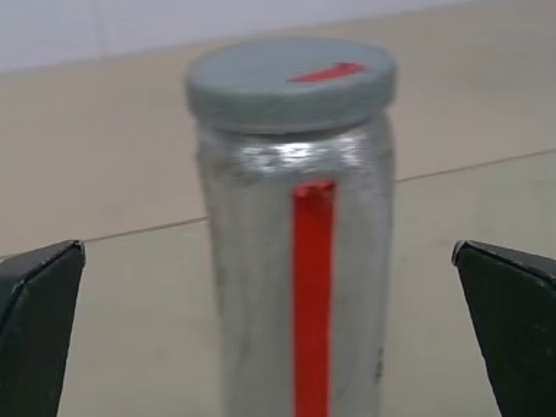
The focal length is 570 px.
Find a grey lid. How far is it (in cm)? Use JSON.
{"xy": [269, 85], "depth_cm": 10.8}
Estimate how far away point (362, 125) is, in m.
0.114
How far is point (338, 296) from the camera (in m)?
0.133
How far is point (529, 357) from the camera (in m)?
0.080
